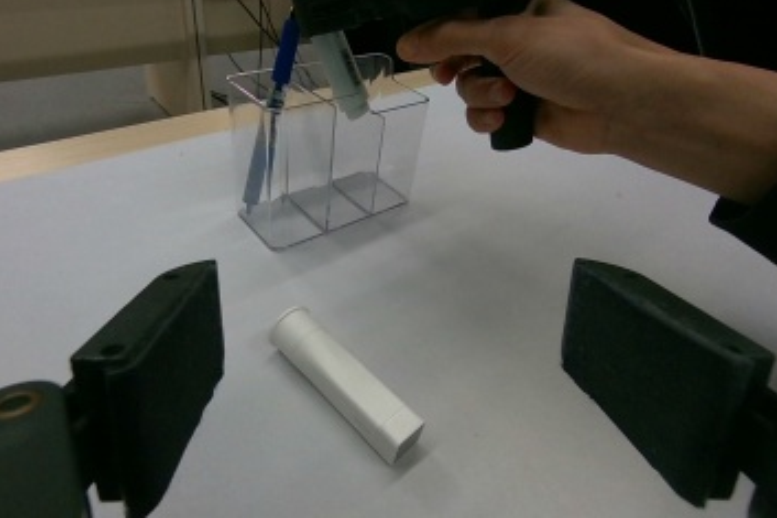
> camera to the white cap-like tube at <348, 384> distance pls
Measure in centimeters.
It's about 22 centimeters away.
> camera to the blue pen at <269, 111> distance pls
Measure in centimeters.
It's about 26 centimeters away.
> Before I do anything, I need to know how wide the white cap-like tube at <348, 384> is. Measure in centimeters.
It measures about 2 centimeters.
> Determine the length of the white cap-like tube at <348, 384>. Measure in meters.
0.09 meters.
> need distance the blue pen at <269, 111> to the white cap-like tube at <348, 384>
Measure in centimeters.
Straight line: 15 centimeters.
